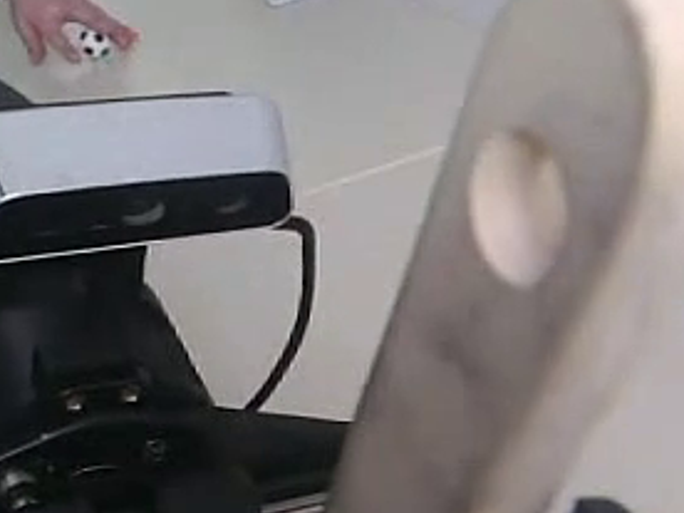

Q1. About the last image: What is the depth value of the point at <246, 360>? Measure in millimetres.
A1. 669 millimetres

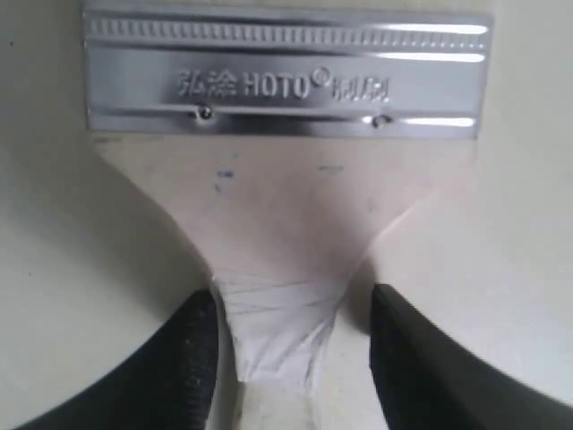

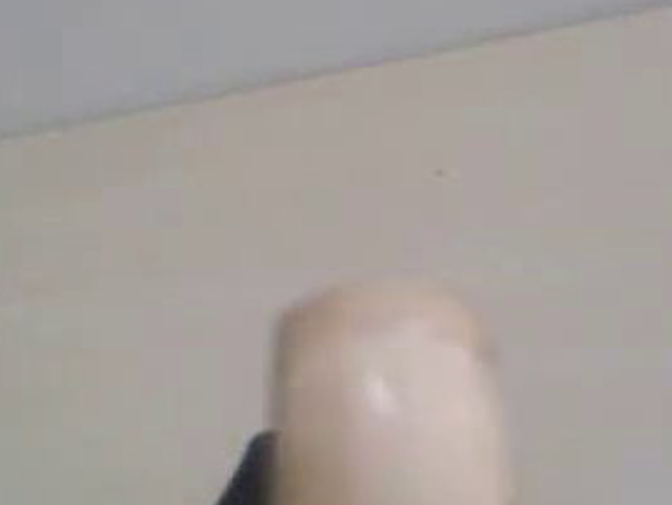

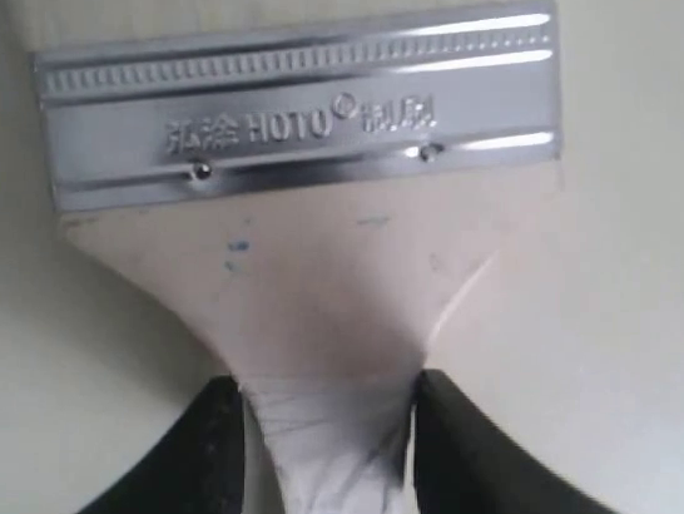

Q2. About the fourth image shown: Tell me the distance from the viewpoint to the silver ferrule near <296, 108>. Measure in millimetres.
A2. 97 millimetres

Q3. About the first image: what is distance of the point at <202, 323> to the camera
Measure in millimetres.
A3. 719 millimetres

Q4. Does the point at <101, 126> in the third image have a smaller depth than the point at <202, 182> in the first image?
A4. No

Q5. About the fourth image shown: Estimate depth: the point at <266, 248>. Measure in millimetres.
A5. 101 millimetres

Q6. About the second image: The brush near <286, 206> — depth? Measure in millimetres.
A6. 112 millimetres

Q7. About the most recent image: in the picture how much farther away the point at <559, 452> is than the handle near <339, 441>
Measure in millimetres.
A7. 26 millimetres

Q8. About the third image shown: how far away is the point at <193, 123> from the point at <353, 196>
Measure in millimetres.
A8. 92 millimetres

